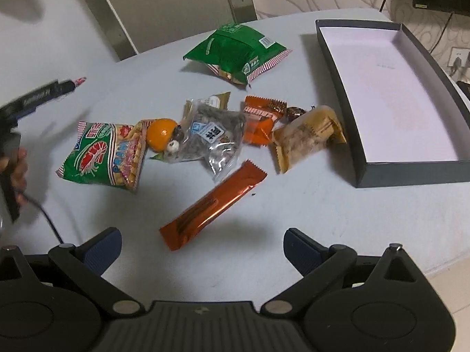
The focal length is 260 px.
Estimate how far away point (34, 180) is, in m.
0.406
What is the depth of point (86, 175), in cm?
29.8
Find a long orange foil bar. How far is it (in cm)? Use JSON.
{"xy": [213, 205], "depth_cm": 25.3}
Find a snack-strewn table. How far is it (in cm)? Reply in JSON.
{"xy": [307, 215], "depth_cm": 22.8}
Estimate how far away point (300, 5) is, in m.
0.541
